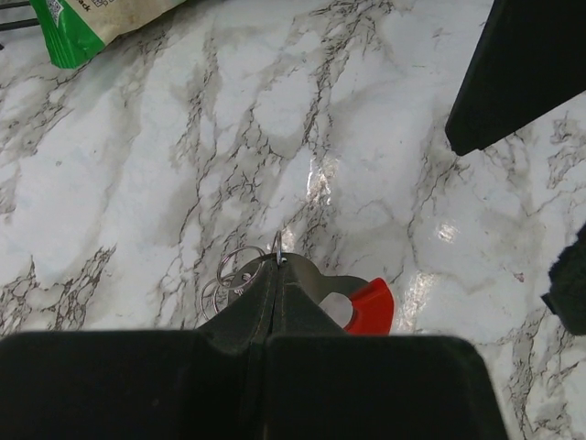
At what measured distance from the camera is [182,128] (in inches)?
11.17

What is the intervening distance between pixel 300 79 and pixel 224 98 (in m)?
0.066

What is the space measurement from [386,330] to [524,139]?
219mm

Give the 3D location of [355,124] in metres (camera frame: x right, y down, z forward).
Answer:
(0.049, -0.082, 0.293)

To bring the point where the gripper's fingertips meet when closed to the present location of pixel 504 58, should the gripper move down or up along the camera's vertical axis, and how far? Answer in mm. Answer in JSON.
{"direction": "up", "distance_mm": 68}

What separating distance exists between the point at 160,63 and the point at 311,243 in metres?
0.196

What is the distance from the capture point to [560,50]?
10.2 centimetres

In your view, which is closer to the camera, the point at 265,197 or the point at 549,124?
the point at 265,197

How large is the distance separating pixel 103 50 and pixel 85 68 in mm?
21

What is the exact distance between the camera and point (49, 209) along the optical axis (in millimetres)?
263

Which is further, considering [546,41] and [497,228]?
[497,228]

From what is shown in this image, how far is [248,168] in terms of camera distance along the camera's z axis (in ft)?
0.914

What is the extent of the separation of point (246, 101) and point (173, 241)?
127 millimetres

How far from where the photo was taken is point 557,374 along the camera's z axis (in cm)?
25.3

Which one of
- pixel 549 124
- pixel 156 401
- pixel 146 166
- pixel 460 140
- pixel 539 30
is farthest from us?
pixel 549 124

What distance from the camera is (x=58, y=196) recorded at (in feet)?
0.871

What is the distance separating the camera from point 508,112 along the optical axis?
11.3cm

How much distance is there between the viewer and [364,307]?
18.1cm

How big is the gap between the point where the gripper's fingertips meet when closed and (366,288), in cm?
5.6

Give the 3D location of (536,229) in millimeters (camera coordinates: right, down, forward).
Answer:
(189, 4, 278)

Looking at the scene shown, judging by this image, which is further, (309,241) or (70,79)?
(70,79)

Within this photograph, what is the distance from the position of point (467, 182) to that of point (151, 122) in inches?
10.10

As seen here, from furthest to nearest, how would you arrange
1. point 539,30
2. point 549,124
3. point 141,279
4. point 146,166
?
point 549,124 → point 146,166 → point 141,279 → point 539,30

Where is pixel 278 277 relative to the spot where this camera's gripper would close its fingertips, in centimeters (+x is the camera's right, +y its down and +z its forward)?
(0.1, -0.1, -2.7)

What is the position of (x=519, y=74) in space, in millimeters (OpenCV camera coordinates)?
(68, -45, 107)

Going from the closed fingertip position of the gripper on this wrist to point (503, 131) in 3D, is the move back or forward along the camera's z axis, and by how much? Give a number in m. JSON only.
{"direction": "back", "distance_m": 0.032}

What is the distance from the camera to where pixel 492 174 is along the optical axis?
28.8 cm
